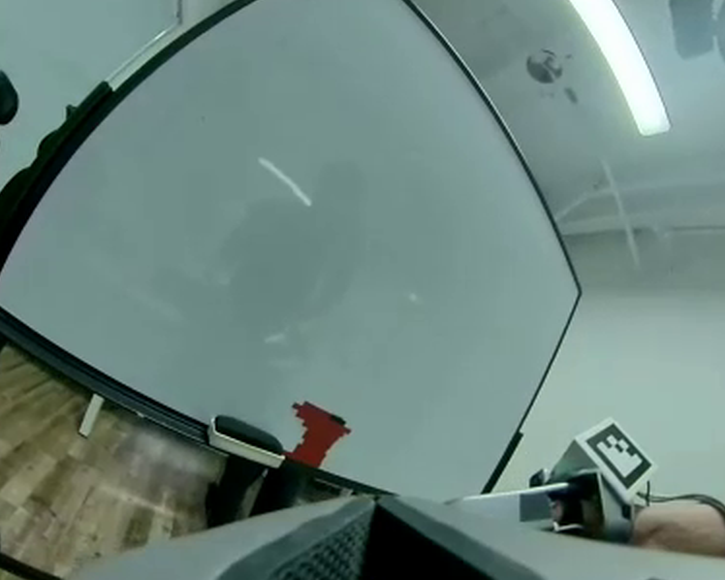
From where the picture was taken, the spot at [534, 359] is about 65 cm away.
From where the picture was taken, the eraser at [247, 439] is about 31 cm away.
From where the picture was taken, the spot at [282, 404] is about 37 cm away.
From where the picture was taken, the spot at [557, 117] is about 156 cm away.
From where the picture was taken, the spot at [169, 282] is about 31 cm away.
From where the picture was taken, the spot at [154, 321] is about 30 cm away.
